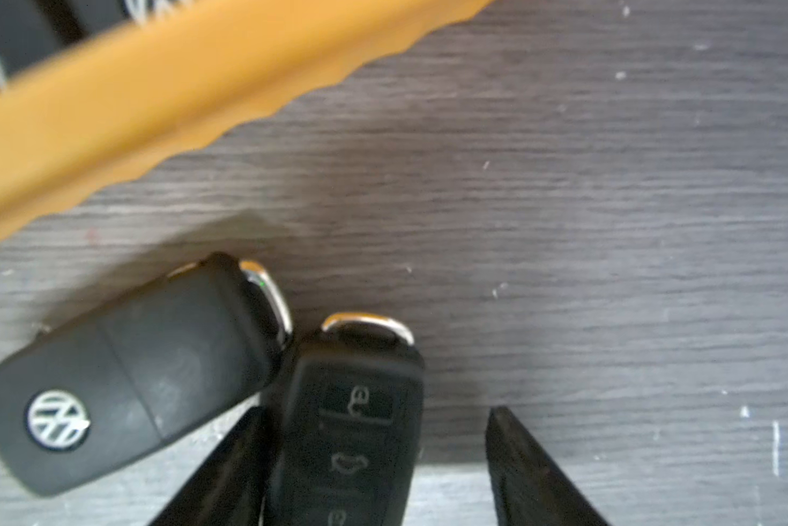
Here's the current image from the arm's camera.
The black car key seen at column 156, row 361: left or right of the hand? left
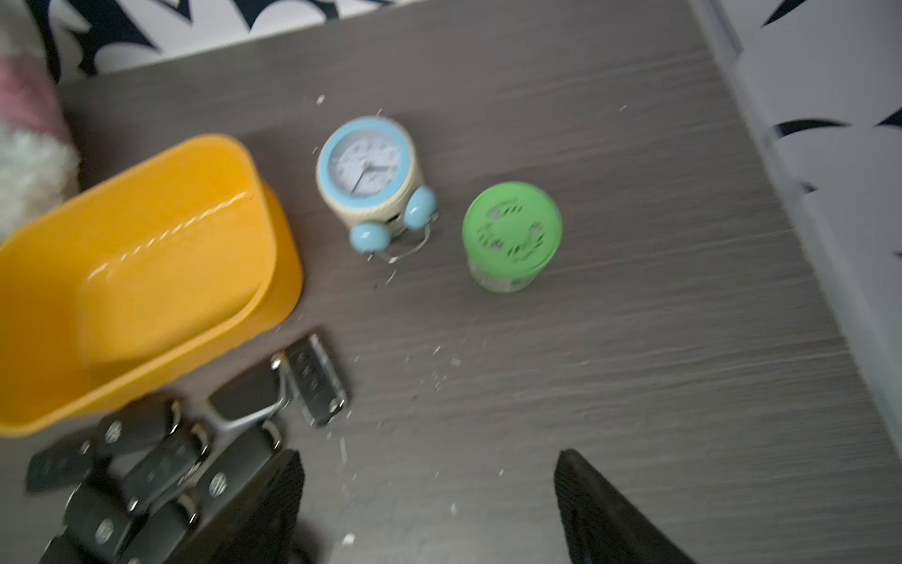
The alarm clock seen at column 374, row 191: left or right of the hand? left
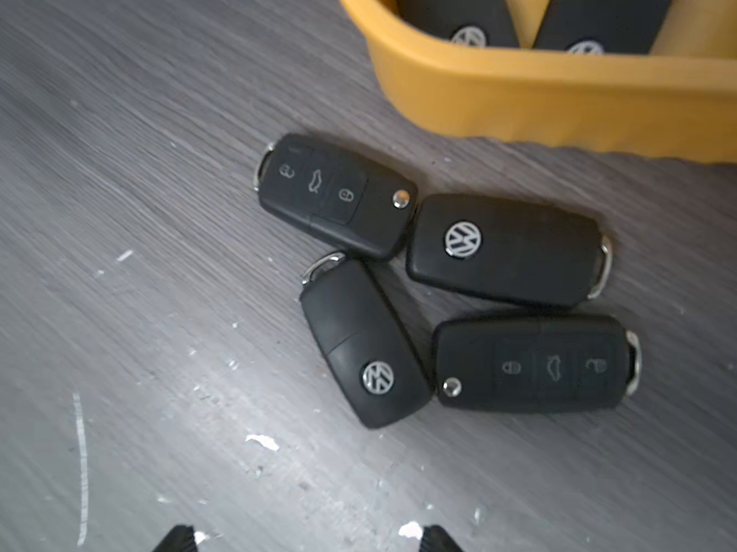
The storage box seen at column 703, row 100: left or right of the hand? right
